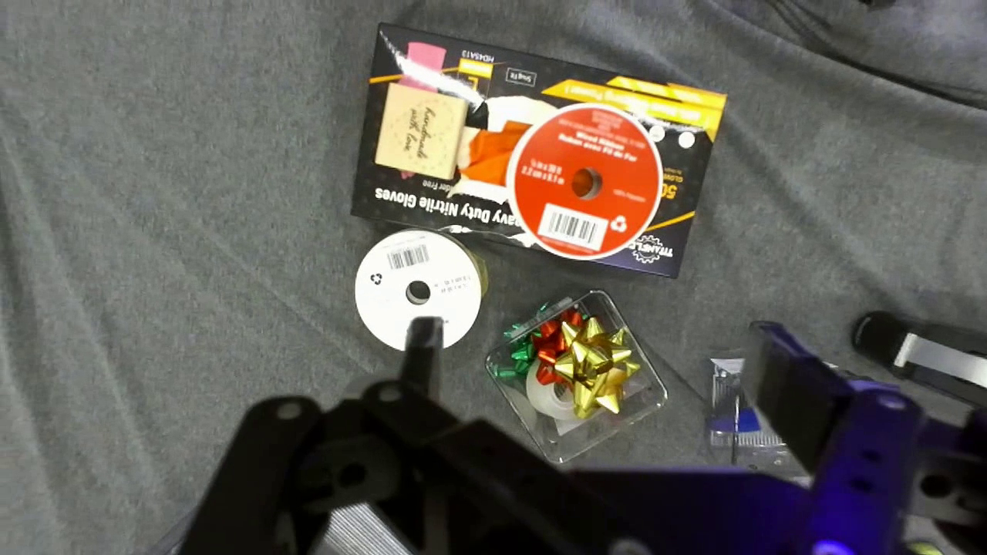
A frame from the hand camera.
Q1. open gripper how much for the red ribbon spool?
A1. About 9.8 centimetres.

Q2. How far is the small wooden stamp block from where the picture was taken?
A2. It's about 36.5 centimetres away.

Q3. Compute the norm of the vector from the red ribbon spool at [548, 185] to the small wooden stamp block at [420, 127].
A3. 9.1 centimetres

